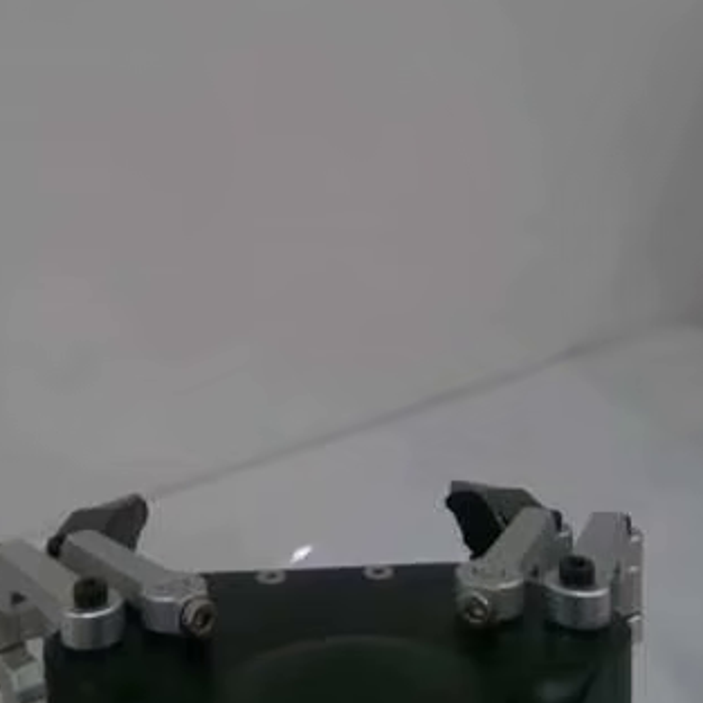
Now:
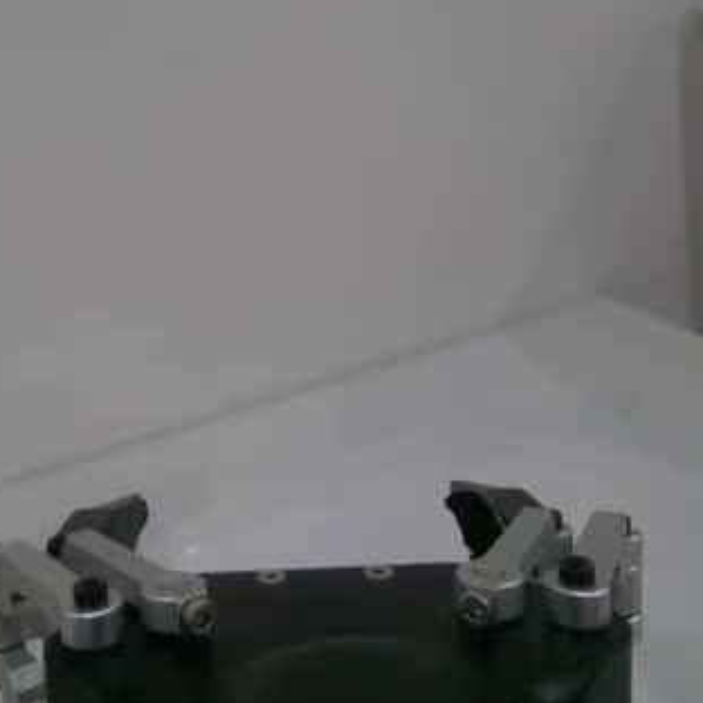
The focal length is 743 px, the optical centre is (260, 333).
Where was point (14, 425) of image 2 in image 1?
[71, 467]
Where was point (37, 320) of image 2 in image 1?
[92, 361]
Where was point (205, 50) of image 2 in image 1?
[257, 84]
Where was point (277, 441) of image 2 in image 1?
[340, 484]
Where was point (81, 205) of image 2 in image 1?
[135, 245]
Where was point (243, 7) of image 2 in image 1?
[296, 40]
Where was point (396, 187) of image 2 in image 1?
[458, 216]
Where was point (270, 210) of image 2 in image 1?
[327, 244]
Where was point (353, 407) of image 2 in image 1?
[419, 447]
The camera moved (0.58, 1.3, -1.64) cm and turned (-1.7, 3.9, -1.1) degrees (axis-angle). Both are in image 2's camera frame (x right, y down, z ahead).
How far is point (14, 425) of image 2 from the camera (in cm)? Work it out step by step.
Match in image 1: (71, 467)
Lens distortion: small
Corrected for the turn = (71, 467) rotated by (1.7, -3.9, 1.1) degrees = (15, 443)
Shift in y = 443 − 425 = 18 px
Pixels from centre = 443 − 333 = 110 px
Depth = (focal length × move down − pixels from centre × move ahead) / shift = (743 × 1.3 − 110 × (-1.64)) / 18 = (965.9 − (-180.4)) / 18 = 1146.3 / 18 = 63.7 cm
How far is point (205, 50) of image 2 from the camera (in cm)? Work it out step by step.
Match in image 1: (257, 84)
Lens distortion: small
Corrected for the turn = (257, 84) rotated by (1.7, -3.9, 1.1) degrees = (211, 58)
Shift in y = 58 − 50 = 8 px, too small to triangulate
Depth ≈ 54.2 cm
